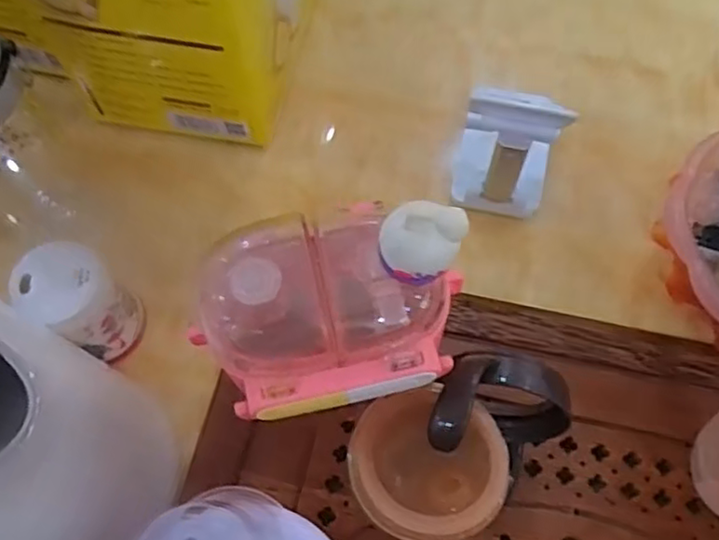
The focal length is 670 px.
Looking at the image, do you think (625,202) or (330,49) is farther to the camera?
(330,49)

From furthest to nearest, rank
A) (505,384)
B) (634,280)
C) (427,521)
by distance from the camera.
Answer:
(634,280)
(505,384)
(427,521)

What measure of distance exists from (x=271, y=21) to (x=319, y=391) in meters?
0.29

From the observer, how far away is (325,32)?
0.57 meters

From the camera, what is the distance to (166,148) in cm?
51.4

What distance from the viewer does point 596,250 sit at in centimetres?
49.0

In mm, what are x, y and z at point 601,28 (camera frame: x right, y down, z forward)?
(208, -208, 574)

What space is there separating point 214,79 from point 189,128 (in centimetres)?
8.3

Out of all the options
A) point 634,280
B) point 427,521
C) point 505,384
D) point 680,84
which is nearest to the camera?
point 427,521

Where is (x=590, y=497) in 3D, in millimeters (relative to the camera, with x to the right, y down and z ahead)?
(143, 141, 412)

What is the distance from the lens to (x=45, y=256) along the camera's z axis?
40.4 cm

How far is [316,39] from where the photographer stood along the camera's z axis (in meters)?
0.57

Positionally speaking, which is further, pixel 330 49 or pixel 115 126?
pixel 330 49

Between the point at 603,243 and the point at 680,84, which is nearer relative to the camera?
the point at 603,243

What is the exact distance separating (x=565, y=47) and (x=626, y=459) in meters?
0.34

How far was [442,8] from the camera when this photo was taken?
584 mm

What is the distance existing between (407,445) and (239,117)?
0.28 m

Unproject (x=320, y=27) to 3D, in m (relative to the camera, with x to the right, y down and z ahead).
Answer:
(-0.033, -0.209, 0.573)

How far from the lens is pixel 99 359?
43.5 centimetres

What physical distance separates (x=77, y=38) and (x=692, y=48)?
489 millimetres

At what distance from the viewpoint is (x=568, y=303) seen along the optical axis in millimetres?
473

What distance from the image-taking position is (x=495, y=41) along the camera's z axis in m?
0.57

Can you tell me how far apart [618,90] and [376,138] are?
20.6 cm
